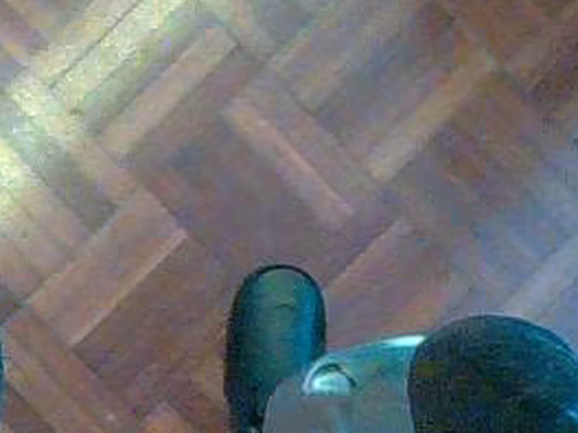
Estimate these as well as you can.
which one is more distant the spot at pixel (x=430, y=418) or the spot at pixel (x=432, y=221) the spot at pixel (x=432, y=221)
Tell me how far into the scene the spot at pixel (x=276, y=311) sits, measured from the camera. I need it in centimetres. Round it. 66 cm
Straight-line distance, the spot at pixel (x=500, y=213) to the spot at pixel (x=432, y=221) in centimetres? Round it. 5 cm
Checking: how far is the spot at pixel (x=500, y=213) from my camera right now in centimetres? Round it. 70 cm
